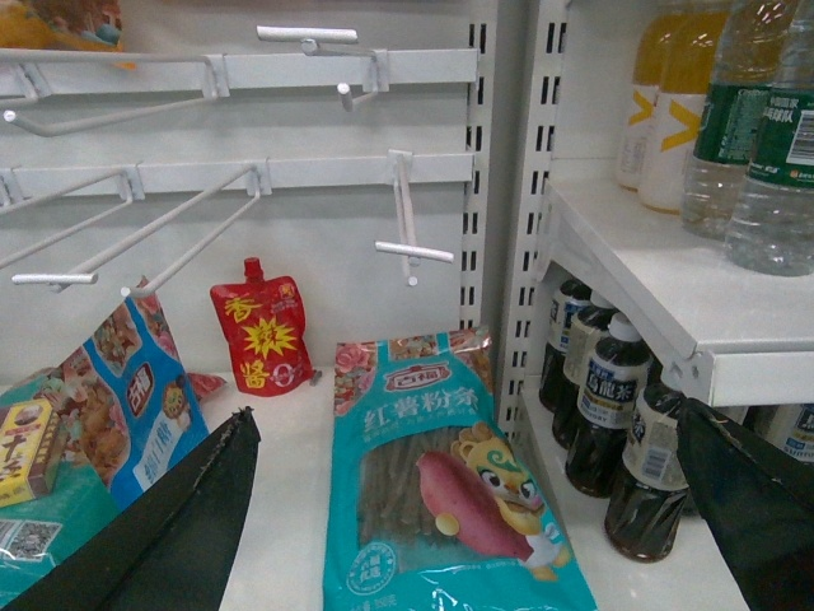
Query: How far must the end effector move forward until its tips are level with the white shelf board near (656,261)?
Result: Roughly 0.273 m
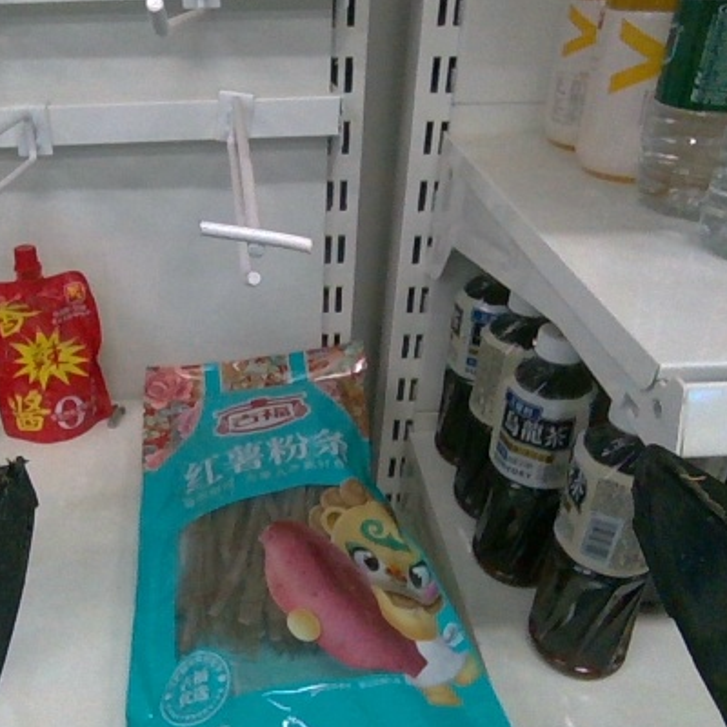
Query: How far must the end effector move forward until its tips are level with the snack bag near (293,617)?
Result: Roughly 0.199 m
